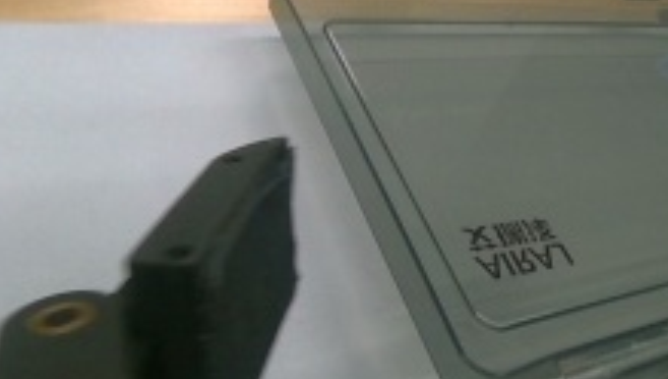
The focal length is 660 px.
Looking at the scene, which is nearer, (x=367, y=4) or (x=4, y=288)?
(x=4, y=288)

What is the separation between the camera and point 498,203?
18.6 centimetres

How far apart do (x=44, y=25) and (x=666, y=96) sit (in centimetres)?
22.0

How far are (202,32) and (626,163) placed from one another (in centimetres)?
14.4

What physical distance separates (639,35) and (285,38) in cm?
16.3

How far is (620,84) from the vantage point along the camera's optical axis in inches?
9.68

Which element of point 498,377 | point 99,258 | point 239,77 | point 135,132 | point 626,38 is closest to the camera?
point 498,377

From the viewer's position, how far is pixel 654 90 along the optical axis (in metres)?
0.25

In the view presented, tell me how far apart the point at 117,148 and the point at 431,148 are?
0.09 meters

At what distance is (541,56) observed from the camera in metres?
0.24

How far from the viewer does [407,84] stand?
0.700ft

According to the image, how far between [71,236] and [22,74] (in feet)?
0.17

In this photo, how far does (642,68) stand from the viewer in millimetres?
258

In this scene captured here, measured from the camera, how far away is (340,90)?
0.20 metres

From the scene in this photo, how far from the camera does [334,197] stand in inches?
7.10

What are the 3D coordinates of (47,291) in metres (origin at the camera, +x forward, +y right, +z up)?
(0.147, -0.059, -0.021)

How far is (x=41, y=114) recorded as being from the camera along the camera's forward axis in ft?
0.58

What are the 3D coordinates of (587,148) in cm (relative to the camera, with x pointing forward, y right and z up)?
(21.4, 8.5, 1.4)

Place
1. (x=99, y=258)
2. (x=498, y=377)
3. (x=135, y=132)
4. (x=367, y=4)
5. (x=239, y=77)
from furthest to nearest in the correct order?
(x=367, y=4) > (x=239, y=77) > (x=135, y=132) > (x=99, y=258) > (x=498, y=377)

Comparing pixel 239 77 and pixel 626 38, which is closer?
pixel 239 77

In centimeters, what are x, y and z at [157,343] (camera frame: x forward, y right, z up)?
(7.3, -1.8, -1.6)

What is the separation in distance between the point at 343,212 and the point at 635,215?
0.304 feet

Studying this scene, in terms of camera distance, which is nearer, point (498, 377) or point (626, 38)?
point (498, 377)
